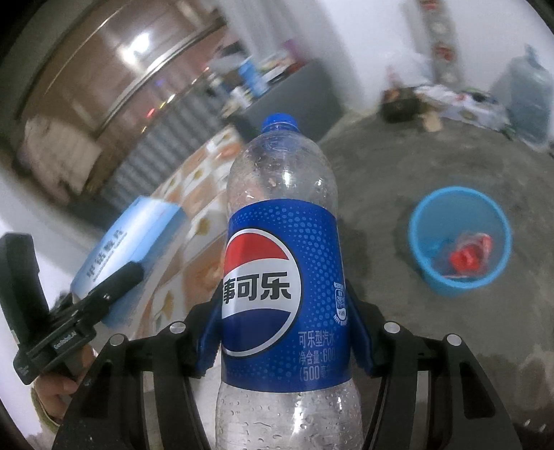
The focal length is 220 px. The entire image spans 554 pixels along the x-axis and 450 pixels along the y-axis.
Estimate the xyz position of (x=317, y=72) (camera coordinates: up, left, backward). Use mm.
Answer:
(776, -194, -925)

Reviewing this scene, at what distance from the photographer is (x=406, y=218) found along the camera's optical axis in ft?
2.152

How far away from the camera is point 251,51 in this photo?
0.986 metres

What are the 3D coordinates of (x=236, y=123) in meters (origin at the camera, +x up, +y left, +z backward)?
(0.465, 0.186, -0.932)

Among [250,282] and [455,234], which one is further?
[455,234]

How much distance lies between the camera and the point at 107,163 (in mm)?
1858

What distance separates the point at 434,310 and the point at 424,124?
0.832m

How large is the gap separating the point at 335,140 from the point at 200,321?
1149mm

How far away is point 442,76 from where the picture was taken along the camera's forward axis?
704 millimetres

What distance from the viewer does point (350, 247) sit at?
72.1cm

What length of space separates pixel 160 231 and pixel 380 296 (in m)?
0.608

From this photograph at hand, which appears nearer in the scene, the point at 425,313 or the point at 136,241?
the point at 136,241

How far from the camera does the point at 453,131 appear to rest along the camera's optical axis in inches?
27.43

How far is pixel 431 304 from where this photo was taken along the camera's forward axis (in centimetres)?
48.2

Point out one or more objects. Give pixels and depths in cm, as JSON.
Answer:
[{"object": "Pepsi bottle", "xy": [285, 282], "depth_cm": 8.6}]

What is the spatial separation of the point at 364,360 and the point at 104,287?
0.569 ft

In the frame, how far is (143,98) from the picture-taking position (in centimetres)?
168.0
